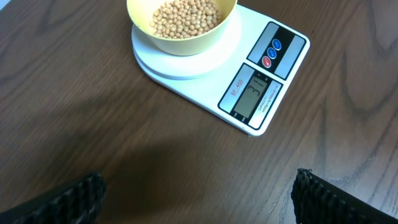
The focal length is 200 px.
(1) How far ahead, along the approach direction, is the scale at (x=186, y=68) from the gripper fingers? Round it.
Solution: Around 17 centimetres.
(2) Based on this wrist cam shot, is the scale at (x=186, y=68) left of where the TCP is now?
Solution: Yes.
(3) need the TCP aimed at the scale at (x=186, y=68), camera frame up or down?
Solution: Up.
